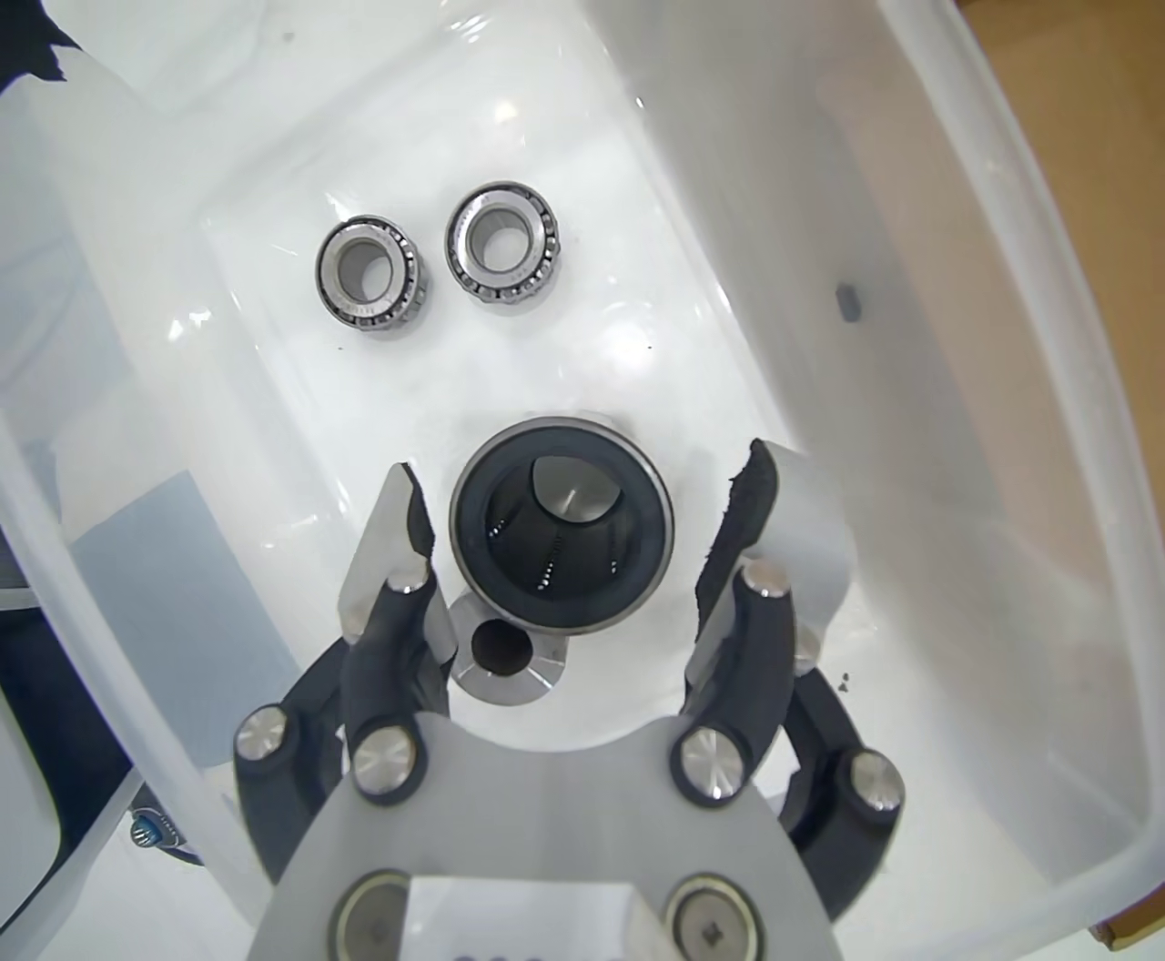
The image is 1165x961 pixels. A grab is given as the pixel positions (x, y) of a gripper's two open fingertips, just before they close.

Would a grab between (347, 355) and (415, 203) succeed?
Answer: Yes

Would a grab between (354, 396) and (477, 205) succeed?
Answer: No

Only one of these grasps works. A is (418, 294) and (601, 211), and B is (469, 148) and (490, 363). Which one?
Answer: B

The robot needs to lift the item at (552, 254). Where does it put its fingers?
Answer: [[440, 306], [580, 198]]

